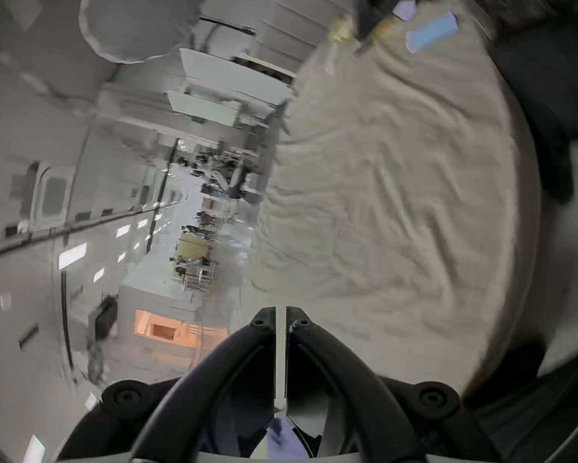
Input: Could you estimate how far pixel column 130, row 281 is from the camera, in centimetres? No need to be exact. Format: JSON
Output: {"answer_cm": 571}
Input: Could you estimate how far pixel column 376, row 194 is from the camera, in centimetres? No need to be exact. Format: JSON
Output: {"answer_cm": 41}
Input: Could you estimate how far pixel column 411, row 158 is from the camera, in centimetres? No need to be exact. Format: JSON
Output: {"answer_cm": 34}
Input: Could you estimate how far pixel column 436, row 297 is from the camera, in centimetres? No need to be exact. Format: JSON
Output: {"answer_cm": 25}
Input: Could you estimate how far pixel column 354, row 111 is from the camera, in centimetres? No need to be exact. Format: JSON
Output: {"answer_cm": 51}
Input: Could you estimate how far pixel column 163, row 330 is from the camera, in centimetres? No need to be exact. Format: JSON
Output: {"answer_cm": 600}
